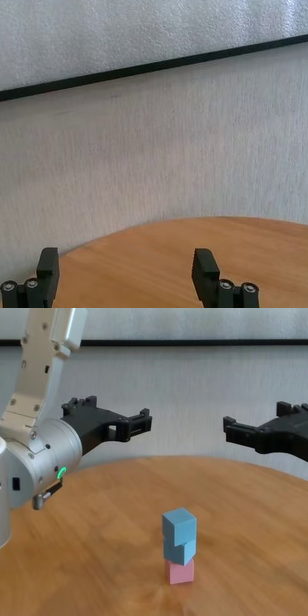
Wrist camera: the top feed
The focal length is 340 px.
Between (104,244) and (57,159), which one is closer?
(57,159)

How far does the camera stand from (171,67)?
0.46m

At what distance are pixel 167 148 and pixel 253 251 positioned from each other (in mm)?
190

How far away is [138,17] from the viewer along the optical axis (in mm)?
423

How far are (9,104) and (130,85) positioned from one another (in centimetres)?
16.5

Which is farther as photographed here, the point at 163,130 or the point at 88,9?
the point at 163,130

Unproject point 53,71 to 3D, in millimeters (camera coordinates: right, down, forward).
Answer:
(-118, -97, 387)

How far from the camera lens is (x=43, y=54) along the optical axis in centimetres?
37.7

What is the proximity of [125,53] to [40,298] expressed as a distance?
34.9 centimetres

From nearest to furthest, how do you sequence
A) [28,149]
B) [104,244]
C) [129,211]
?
1. [28,149]
2. [104,244]
3. [129,211]

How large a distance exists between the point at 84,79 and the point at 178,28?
5.67 inches

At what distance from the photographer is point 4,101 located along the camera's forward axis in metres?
0.39

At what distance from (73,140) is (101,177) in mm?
72

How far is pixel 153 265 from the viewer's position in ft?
1.48

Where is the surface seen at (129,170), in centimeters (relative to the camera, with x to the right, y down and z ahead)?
(-3.8, 2.5, 50.8)

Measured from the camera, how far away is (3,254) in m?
0.45

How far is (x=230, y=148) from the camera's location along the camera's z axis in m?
0.59

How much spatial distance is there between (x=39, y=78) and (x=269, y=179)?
1.535 ft

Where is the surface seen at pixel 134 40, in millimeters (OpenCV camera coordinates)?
(-26, -140, 429)

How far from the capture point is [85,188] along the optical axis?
18.91 inches

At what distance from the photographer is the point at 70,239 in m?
0.49

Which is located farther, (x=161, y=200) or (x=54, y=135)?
(x=161, y=200)

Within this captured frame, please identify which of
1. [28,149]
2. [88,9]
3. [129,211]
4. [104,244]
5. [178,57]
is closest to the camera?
[88,9]
